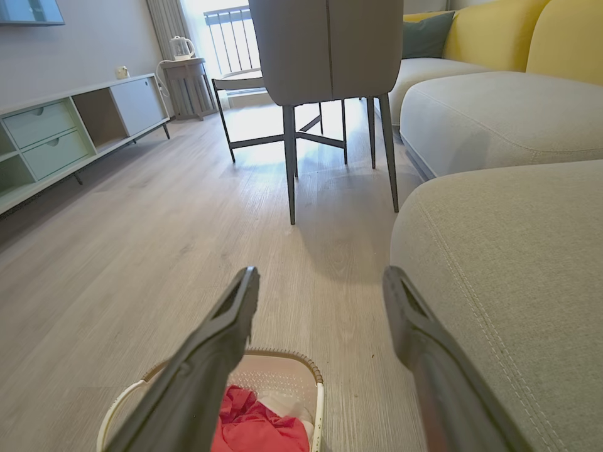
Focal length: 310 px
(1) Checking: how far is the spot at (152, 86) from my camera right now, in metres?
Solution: about 2.422 metres
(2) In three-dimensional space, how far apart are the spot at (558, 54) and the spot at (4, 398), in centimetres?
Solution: about 224.2 centimetres
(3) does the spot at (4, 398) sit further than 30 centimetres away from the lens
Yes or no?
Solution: yes
